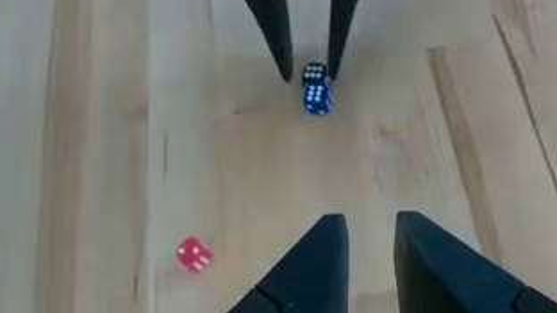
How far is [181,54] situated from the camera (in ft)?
1.288

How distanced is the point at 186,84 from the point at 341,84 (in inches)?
4.02

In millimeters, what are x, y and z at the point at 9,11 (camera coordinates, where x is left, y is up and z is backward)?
(205, 111, -461)

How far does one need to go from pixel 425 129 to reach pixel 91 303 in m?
0.208

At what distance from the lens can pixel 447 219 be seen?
29.3 cm

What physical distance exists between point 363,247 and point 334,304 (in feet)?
0.760

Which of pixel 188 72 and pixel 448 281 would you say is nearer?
pixel 448 281

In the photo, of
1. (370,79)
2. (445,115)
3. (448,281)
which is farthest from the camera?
(370,79)

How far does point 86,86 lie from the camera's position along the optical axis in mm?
404

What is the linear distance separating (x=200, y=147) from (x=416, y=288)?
27.7 centimetres

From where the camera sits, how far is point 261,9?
315mm

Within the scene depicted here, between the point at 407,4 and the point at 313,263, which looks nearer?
the point at 313,263

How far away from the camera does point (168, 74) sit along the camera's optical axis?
0.388m

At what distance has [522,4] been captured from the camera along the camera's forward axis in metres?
0.334

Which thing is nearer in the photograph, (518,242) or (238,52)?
(518,242)

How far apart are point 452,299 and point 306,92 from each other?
26.9 cm

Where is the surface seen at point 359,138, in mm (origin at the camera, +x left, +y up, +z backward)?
(-46, 10, -328)

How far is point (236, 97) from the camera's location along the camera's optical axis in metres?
0.364

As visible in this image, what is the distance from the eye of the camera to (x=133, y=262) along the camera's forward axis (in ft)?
1.098

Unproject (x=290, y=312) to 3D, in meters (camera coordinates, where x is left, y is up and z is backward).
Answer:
(-0.002, -0.018, -0.069)

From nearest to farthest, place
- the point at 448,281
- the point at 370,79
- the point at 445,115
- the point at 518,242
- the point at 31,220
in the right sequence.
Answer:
the point at 448,281
the point at 518,242
the point at 445,115
the point at 370,79
the point at 31,220

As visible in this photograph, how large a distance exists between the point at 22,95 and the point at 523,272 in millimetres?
342

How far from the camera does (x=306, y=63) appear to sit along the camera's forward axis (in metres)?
0.361
